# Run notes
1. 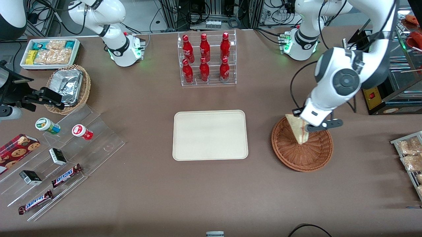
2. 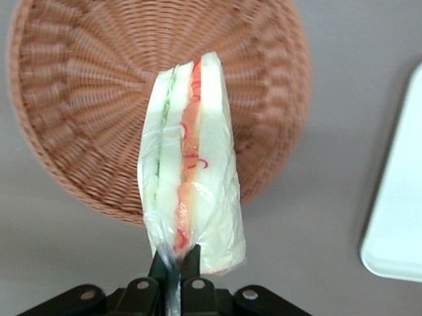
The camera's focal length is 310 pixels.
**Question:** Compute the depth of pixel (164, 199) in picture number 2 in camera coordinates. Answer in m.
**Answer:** 0.154 metres.

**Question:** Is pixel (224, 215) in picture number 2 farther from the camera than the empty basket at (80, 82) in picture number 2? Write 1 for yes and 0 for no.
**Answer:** 0

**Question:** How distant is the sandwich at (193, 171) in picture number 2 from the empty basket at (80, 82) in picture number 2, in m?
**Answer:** 0.244 metres.

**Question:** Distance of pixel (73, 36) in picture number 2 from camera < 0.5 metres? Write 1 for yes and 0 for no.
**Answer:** 1

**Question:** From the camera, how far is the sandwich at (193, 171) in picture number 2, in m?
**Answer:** 0.159 metres.

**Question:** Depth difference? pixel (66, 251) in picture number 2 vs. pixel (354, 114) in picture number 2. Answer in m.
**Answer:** 0.071 metres.

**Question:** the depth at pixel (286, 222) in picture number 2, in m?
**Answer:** 0.388 metres.

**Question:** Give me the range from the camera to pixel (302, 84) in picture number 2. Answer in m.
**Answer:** 0.285 metres.

